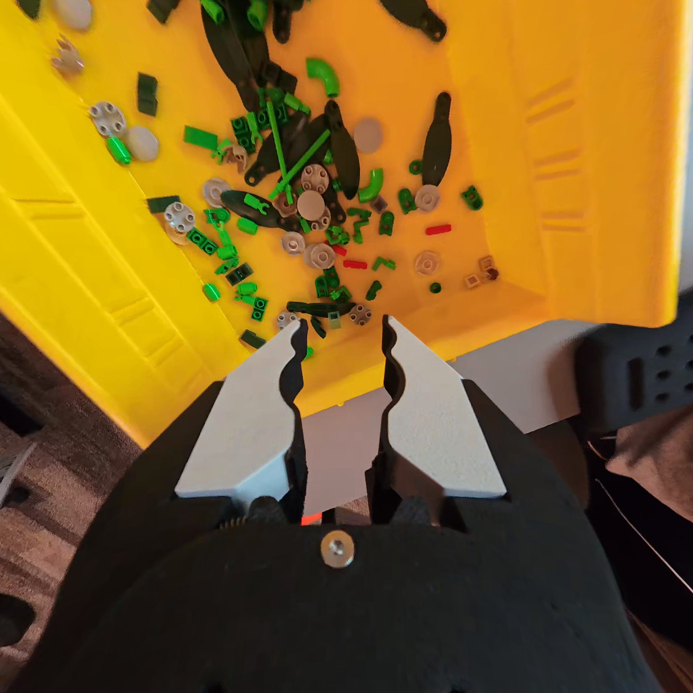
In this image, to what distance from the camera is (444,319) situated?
0.610ft

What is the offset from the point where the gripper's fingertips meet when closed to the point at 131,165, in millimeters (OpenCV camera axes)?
(-120, -87, 10)

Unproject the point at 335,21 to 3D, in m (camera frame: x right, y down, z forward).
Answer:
(-0.005, -0.160, 0.144)

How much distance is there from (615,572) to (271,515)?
725 mm

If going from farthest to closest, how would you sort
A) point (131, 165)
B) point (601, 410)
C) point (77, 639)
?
point (601, 410) > point (131, 165) > point (77, 639)

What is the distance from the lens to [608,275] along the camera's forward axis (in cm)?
12.3

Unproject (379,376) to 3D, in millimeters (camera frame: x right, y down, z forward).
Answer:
(20, 19, 178)

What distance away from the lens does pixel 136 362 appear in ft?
0.422

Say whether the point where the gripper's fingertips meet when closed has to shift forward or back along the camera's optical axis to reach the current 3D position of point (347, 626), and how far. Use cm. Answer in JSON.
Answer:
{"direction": "back", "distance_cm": 11.1}

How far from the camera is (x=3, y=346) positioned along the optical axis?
932 mm

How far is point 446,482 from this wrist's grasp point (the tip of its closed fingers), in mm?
101

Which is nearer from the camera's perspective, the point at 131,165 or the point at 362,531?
the point at 362,531

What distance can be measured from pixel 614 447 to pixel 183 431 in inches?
24.37

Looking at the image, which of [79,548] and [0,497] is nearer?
[79,548]

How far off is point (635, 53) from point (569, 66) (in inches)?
0.86

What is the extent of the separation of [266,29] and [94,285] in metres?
0.148

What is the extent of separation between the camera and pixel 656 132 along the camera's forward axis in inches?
3.48

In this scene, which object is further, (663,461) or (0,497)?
(0,497)

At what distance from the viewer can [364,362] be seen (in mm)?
181

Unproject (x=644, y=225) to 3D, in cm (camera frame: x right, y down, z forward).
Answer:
(10.5, -4.3, 10.2)

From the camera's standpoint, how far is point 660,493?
0.387m

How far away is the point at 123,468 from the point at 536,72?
1.558 m

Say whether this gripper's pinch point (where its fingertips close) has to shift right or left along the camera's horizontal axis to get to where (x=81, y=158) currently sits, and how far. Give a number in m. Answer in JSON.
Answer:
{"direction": "left", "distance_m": 0.125}

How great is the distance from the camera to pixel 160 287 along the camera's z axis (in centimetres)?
15.6

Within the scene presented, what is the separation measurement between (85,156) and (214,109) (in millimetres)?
67

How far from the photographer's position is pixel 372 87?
0.509ft

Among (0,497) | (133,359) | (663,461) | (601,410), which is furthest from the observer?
(0,497)
